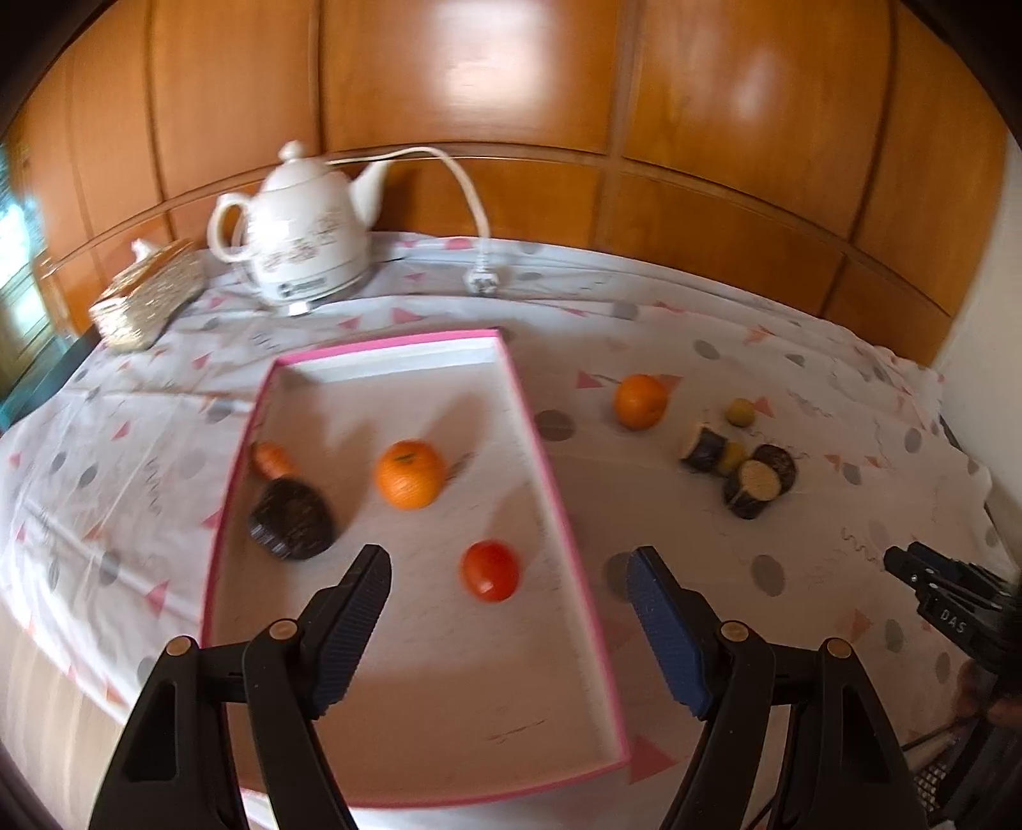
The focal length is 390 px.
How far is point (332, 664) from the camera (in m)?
0.060
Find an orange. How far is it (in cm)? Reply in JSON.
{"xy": [409, 471], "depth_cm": 20.0}
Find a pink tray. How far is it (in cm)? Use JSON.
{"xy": [470, 701], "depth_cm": 15.2}
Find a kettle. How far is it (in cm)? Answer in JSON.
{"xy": [306, 223], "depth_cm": 31.9}
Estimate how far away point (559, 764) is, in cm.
13.1
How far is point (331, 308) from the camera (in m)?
0.371
